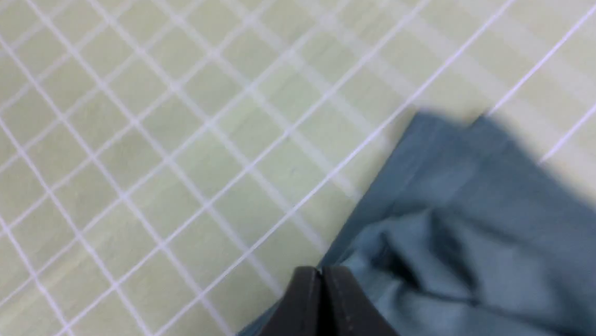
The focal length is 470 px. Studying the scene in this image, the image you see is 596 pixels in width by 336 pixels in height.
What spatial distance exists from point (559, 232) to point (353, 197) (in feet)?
0.451

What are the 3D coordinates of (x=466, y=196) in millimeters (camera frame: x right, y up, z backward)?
(117, -20, -327)

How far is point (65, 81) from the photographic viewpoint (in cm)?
42.9

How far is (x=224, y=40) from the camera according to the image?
1.372 ft

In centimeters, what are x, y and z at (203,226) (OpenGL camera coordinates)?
(-7.1, -4.4, -35.5)

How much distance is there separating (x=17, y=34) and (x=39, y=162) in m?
0.146

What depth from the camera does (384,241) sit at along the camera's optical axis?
0.324 meters

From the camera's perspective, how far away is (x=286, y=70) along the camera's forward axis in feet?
1.300

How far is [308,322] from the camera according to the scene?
8.7cm

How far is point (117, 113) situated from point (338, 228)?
0.214 meters

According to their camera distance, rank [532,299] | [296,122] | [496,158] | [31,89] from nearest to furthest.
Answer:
[532,299], [496,158], [296,122], [31,89]

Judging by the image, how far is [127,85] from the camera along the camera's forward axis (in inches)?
16.39

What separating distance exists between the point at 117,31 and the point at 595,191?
0.413 meters

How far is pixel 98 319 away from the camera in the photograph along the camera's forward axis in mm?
338

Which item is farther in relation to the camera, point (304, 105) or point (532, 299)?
point (304, 105)

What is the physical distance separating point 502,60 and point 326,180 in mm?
165

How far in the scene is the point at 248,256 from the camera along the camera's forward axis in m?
0.342

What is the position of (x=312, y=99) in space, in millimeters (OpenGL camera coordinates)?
(12, 56, -382)

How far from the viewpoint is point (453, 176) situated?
1.093 ft

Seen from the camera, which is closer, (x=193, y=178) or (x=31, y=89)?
(x=193, y=178)

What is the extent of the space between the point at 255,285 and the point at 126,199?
0.126 metres

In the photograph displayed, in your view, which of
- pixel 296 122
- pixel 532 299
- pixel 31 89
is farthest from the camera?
pixel 31 89
